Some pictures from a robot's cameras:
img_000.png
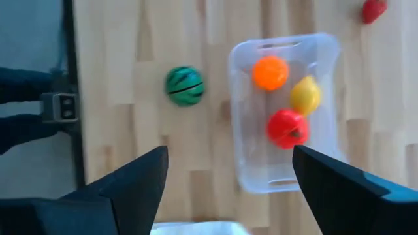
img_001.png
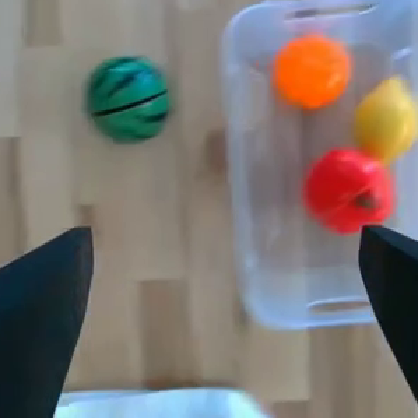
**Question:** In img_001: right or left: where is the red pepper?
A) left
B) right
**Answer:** B)

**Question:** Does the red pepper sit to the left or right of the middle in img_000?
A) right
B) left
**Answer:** A)

